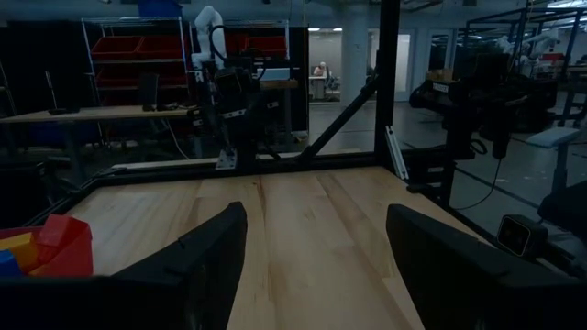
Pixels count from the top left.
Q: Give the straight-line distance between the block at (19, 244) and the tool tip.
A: roughly 42.8 centimetres
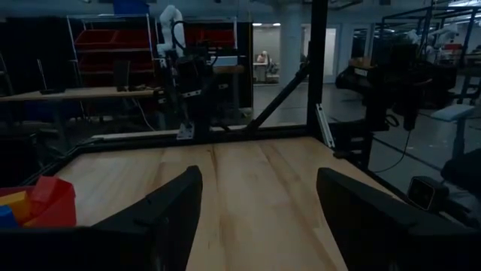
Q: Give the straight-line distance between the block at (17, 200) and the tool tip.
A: roughly 42.8 centimetres
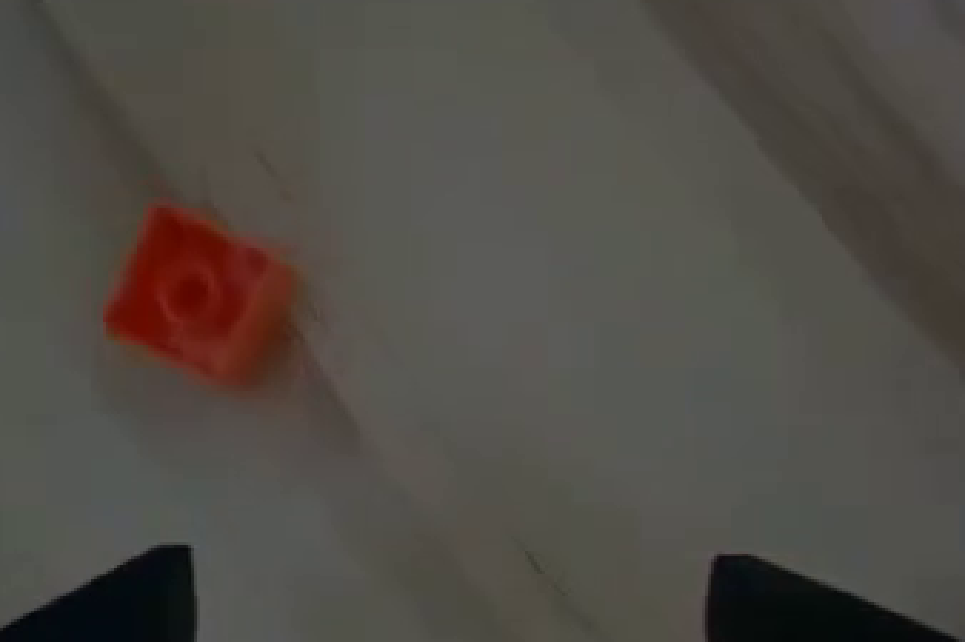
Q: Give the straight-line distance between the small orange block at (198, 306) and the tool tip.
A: roughly 11.7 centimetres
